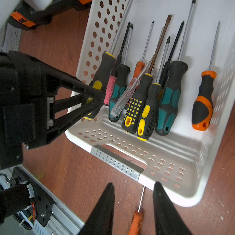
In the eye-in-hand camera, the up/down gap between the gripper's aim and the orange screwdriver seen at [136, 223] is 17.0 centimeters down.
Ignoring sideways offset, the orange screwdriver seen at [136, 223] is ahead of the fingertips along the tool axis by 6.2 centimeters.
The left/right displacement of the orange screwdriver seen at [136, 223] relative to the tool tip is 0.5 centimeters to the right.
